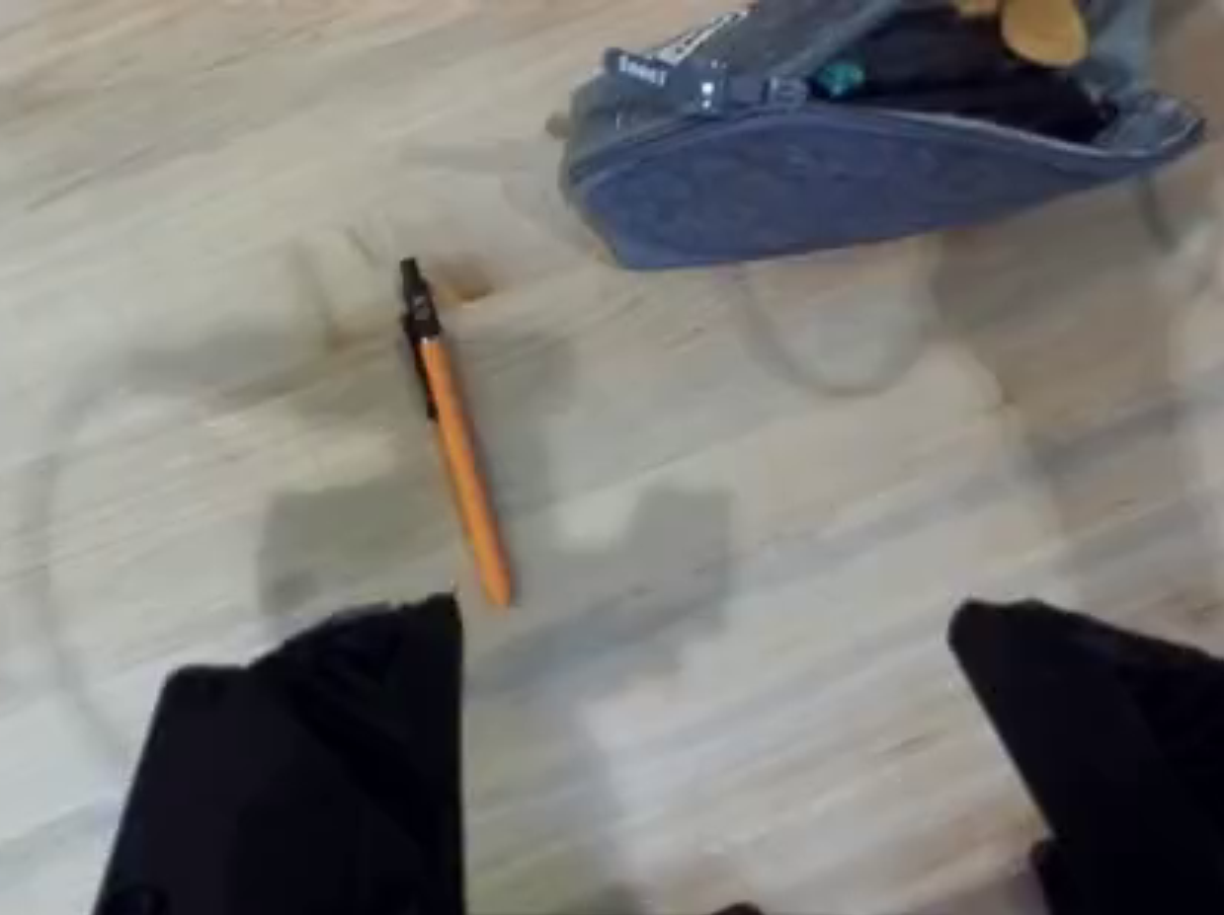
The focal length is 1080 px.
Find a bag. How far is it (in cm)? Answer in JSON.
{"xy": [875, 146], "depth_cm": 36.8}
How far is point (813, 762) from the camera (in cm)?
47.8
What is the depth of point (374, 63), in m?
0.428
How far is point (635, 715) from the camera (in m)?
0.466
